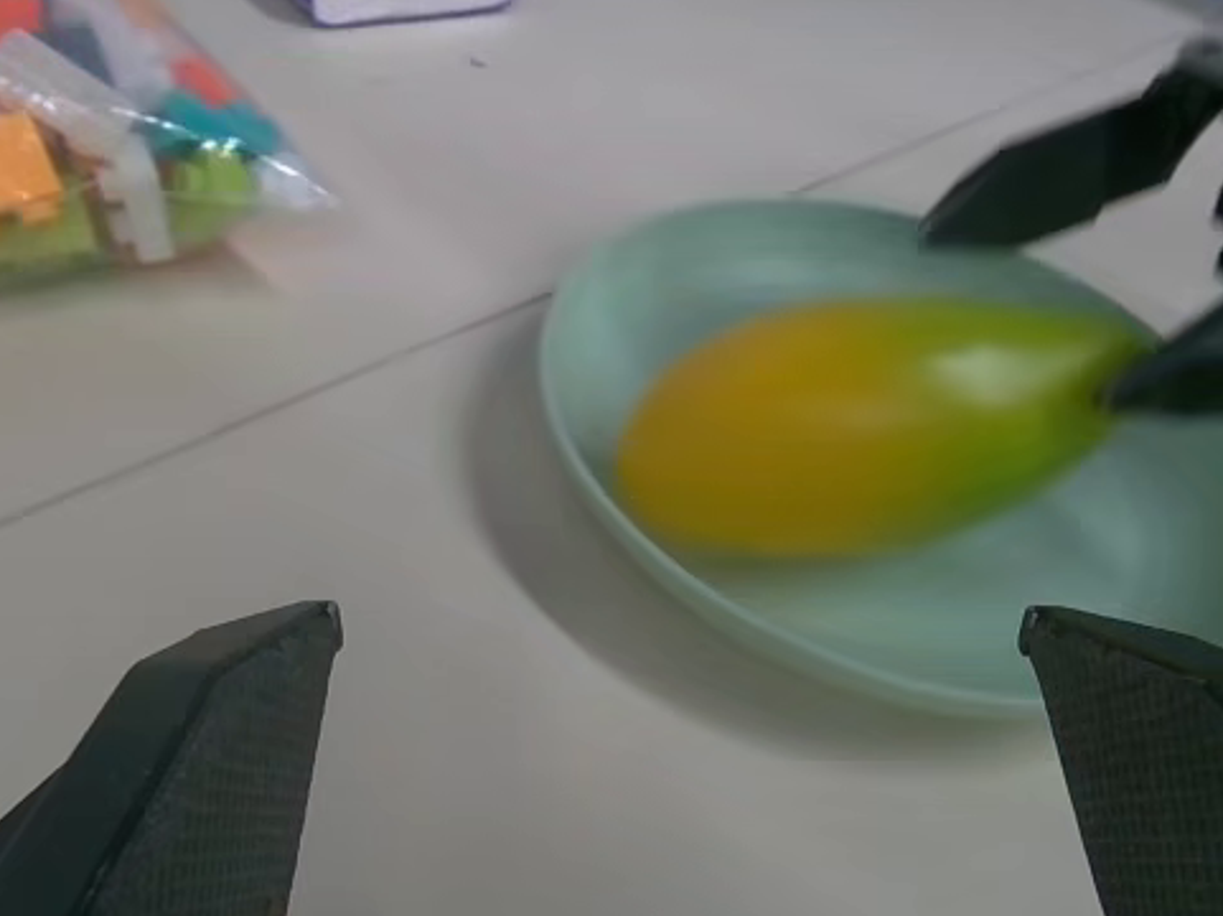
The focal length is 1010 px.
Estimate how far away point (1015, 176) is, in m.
0.249
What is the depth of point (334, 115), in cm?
36.7
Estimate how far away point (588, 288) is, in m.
0.276
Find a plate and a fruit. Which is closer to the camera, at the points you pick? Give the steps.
Plate: pixel (1165, 558), depth ~ 25.2 cm
Fruit: pixel (860, 423), depth ~ 20.1 cm
Comparison: 20.1 < 25.2
Answer: fruit
